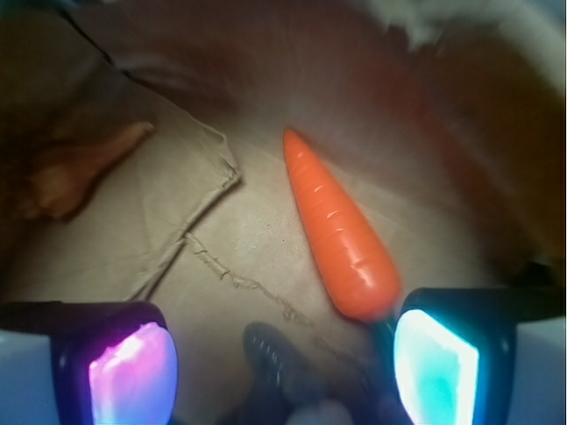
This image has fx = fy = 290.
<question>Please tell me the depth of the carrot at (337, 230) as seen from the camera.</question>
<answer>The carrot at (337, 230) sits about 4.9 inches away.</answer>
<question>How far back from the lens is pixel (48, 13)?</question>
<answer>4.0 inches.</answer>
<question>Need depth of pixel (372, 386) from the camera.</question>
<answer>Estimated at 5.0 inches.</answer>
